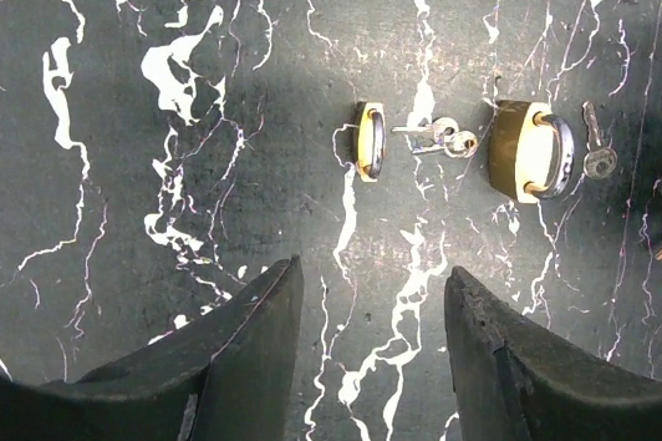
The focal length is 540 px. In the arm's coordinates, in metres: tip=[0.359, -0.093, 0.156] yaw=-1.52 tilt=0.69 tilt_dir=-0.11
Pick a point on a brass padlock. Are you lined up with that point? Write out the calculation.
Brass padlock: at (525, 173)
Spot straight below the gripper: (338, 186)
Offset right in the image ≈ 0.086 m
Offset up in the image ≈ 0.012 m
Image right, in the arm's axes = (cos(yaw), sin(yaw)) = (cos(-1.52), sin(-1.52)) = (0.051, -0.999)
Image up, in the arm's axes = (-sin(yaw), cos(yaw)) = (0.999, 0.051)
Move = offset right × image right + offset up × image up = 0.086 × (0.051, -0.999) + 0.012 × (0.999, 0.051) = (0.016, -0.085) m
Goal = tip + move = (0.359, -0.093) + (0.016, -0.085) = (0.375, -0.178) m
Distance to move = √(0.016² + (-0.085)²) = 0.086 m
Lined up (within 0.02 m)? 0.086 ≥ 0.02, so no
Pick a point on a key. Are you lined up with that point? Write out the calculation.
Key: at (599, 163)
Spot straight below the gripper: (338, 186)
Offset right in the image ≈ 0.145 m
Offset up in the image ≈ 0.012 m
Image right, in the arm's axes = (cos(yaw), sin(yaw)) = (cos(-1.52), sin(-1.52)) = (0.051, -0.999)
Image up, in the arm's axes = (-sin(yaw), cos(yaw)) = (0.999, 0.051)
Move = offset right × image right + offset up × image up = 0.145 × (0.051, -0.999) + 0.012 × (0.999, 0.051) = (0.019, -0.144) m
Goal = tip + move = (0.359, -0.093) + (0.019, -0.144) = (0.378, -0.237) m
Distance to move = √(0.019² + (-0.144)²) = 0.145 m
Lined up (within 0.02 m)? 0.145 ≥ 0.02, so no
